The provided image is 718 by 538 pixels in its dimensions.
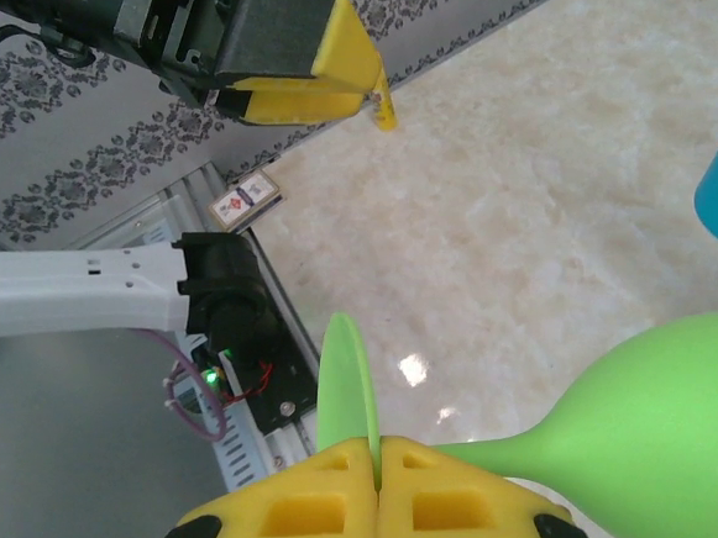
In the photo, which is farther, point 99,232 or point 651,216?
point 99,232

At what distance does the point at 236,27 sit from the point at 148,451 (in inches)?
17.61

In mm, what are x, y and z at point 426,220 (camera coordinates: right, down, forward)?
(78, -56, 556)

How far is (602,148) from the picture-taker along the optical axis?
1.782 feet

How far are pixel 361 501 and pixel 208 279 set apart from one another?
1.154 feet

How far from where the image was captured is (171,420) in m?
0.51

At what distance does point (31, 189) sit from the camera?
62.1 centimetres

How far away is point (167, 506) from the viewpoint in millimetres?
458

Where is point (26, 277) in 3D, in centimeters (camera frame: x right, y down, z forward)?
(-23.5, 0.6, 34.6)

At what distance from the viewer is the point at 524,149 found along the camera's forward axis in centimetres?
57.2

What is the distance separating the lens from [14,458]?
529 millimetres

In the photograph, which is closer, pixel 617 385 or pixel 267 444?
pixel 617 385

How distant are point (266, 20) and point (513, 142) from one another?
457 millimetres

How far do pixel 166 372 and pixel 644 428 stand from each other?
0.52 meters

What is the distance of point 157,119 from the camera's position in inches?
25.08

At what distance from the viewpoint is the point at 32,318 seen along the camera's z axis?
13.89 inches

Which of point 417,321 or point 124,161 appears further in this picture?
point 124,161

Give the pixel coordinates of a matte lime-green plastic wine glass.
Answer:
[666, 411]
